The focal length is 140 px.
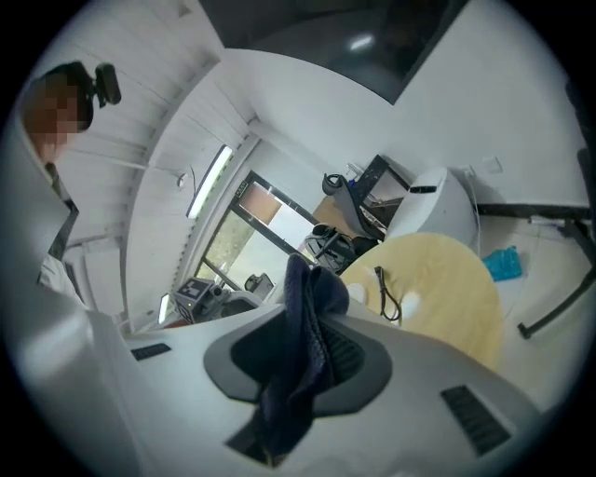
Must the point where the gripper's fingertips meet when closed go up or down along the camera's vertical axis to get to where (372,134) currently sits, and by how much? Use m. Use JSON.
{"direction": "up", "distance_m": 0.831}

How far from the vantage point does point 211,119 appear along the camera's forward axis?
4.566 ft

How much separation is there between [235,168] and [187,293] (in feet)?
8.94

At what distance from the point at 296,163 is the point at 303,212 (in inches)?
36.70

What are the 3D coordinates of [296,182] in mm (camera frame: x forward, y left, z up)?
(2429, 58, 962)

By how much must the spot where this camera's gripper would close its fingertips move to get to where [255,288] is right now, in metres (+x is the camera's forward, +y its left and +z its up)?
(1.629, 0.576, -0.644)

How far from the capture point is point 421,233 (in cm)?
30.4

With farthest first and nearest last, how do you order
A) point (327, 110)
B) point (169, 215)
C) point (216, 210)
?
1. point (216, 210)
2. point (169, 215)
3. point (327, 110)

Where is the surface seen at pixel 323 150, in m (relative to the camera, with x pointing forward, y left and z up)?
(1.671, -0.313, 1.123)

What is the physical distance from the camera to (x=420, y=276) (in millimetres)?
238

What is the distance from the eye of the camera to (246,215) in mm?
2847

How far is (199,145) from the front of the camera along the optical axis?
154.8 cm

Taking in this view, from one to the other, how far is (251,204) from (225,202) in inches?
21.65

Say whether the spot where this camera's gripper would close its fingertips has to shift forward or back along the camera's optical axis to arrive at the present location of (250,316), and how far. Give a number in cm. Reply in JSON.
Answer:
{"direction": "back", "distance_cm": 2.9}

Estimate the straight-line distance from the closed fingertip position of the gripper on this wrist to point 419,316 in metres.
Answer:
0.25

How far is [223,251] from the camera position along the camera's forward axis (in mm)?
3044

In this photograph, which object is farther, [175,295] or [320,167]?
[320,167]

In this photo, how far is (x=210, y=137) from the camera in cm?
160.5

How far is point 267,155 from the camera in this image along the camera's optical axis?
2409 mm

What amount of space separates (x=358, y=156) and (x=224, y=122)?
1966 mm

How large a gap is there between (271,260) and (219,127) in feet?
8.50

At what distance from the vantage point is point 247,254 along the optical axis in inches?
117.86

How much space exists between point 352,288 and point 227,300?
36.2 cm

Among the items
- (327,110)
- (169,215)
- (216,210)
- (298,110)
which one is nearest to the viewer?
(327,110)

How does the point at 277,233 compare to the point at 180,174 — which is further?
the point at 277,233

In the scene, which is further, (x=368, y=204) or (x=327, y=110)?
(x=368, y=204)

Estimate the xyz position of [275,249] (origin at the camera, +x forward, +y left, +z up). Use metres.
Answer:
(2.898, 0.517, -0.288)
